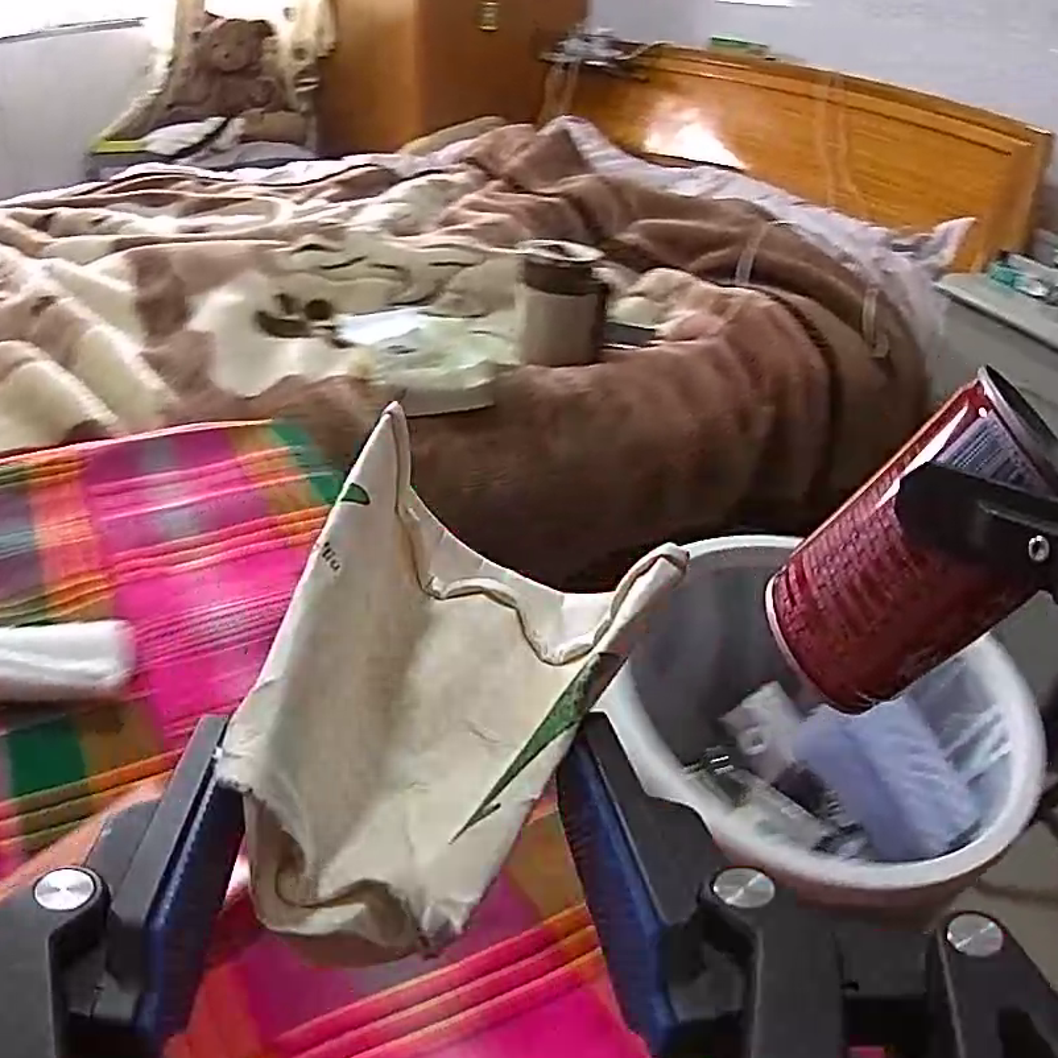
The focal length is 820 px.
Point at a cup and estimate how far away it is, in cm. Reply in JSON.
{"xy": [557, 300], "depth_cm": 79.7}
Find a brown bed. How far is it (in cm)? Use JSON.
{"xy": [220, 300], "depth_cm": 84.6}
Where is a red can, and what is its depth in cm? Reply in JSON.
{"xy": [893, 577], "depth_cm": 16.2}
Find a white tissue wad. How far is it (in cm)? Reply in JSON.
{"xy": [23, 656], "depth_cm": 31.1}
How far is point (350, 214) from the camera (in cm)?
129.6
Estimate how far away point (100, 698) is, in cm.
32.0
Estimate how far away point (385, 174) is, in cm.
164.8
